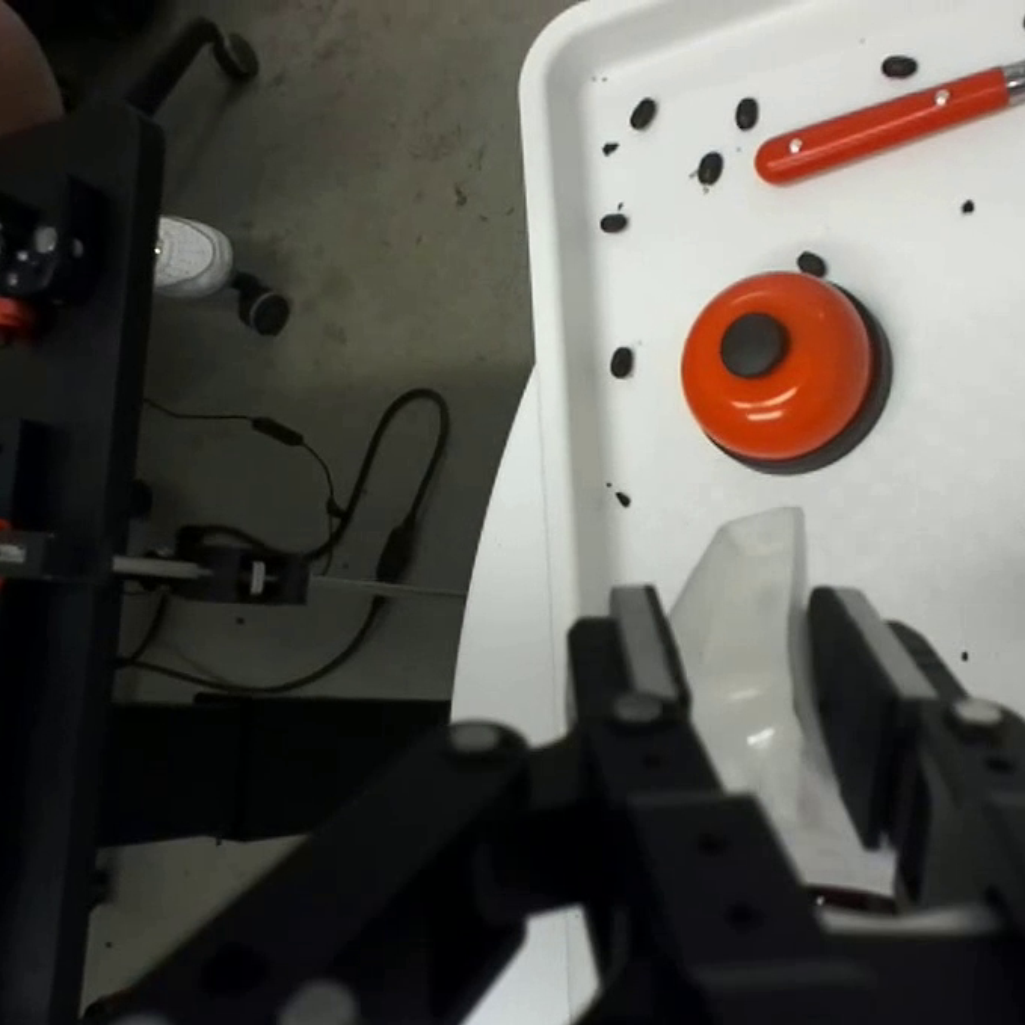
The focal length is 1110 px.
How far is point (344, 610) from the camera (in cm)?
147.2
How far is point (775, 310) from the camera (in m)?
0.372
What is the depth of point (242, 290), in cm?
157.5
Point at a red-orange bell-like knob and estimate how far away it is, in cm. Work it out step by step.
Location: (781, 370)
Opposite edges: (687, 402), (870, 333)
Size in the image = sqrt((870 - 687)^2 + (402 - 333)^2) = 196 px
Physical size ≈ 6.5 cm
Depth = focal length * physical size / size in the image = 1110 * 6.5 / 196 = 36.8 cm
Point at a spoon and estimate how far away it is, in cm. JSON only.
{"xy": [891, 130], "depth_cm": 38.7}
